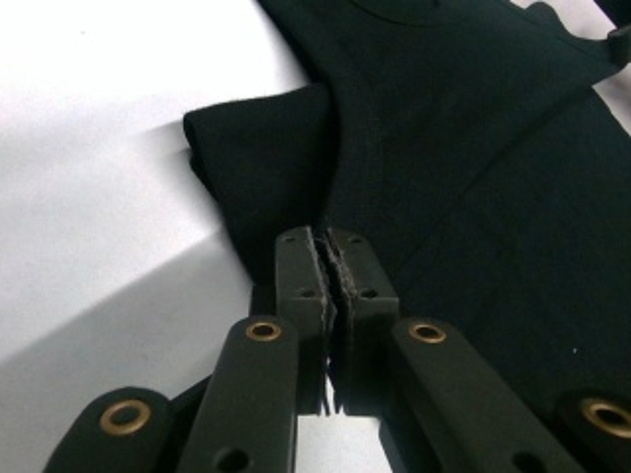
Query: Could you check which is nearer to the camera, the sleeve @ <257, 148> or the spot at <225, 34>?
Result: the sleeve @ <257, 148>
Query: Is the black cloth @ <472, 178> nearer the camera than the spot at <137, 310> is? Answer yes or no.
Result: no
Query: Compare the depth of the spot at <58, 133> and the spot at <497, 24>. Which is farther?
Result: the spot at <497, 24>
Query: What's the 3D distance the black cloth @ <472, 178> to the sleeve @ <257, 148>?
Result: 12.2 centimetres
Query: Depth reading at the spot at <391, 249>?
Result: 16.3 centimetres
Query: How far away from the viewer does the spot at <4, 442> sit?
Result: 8.1 centimetres
